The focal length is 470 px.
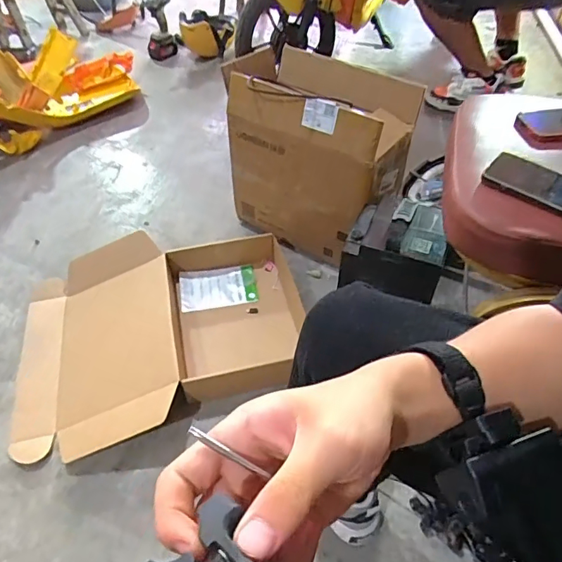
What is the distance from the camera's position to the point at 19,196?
1543 millimetres

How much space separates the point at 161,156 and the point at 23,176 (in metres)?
0.45

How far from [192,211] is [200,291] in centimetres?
33.4

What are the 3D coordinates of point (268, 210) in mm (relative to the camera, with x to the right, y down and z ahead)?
(-32, -183, 1231)

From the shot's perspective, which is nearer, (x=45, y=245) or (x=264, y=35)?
(x=45, y=245)

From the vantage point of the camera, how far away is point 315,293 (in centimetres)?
114.4

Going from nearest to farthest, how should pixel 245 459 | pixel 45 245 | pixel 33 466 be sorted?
pixel 245 459, pixel 33 466, pixel 45 245

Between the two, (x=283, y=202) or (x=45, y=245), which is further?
(x=45, y=245)

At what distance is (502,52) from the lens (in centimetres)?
183.1

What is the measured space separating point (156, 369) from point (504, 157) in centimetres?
78.6

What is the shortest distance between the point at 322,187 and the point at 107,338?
58.2 cm

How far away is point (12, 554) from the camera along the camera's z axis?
2.477 ft

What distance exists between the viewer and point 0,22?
212.1cm

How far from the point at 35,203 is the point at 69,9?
1.33 m

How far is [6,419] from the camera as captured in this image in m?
0.93

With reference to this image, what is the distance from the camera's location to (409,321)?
1.330ft

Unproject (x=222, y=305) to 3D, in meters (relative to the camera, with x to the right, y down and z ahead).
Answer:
(-0.141, 0.059, 1.142)

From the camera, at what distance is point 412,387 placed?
0.864 feet

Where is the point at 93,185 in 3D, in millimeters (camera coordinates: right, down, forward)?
(-606, -309, 1536)

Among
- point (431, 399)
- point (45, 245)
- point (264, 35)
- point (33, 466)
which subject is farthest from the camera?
point (264, 35)

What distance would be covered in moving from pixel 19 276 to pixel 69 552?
723mm

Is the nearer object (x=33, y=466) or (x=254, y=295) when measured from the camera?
(x=33, y=466)

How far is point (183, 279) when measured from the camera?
119.2 cm
